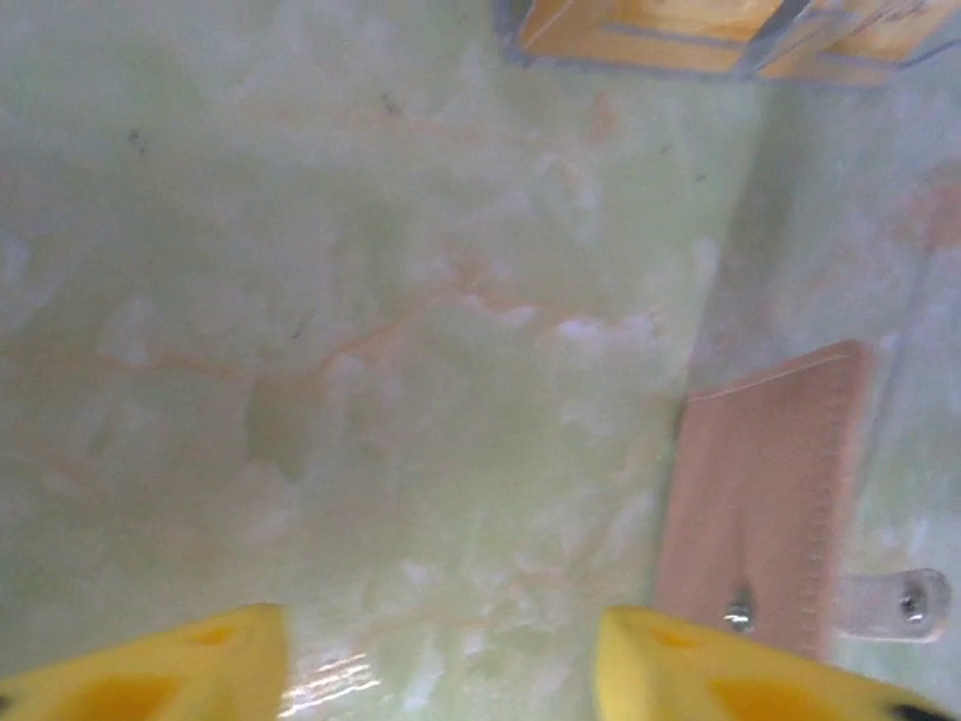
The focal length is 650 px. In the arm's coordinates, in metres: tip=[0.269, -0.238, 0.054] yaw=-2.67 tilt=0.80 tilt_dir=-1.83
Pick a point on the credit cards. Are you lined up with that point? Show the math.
Credit cards: pixel (682, 33)
Spot straight below the gripper: (326, 550)
Offset right in the image ≈ 0.092 m
Offset up in the image ≈ 0.132 m
Image right, in the arm's axes = (cos(yaw), sin(yaw)) = (cos(-2.67), sin(-2.67)) = (-0.891, -0.454)
Image up, in the arm's axes = (-sin(yaw), cos(yaw)) = (0.454, -0.891)
Move = offset right × image right + offset up × image up = 0.092 × (-0.891, -0.454) + 0.132 × (0.454, -0.891) = (-0.022, -0.159) m
New position = tip + move = (0.269, -0.238) + (-0.022, -0.159) = (0.247, -0.397) m
Length of the move = √((-0.022)² + (-0.159)²) = 0.161 m
Lined up (within 0.02 m)? 0.161 ≥ 0.02, so no
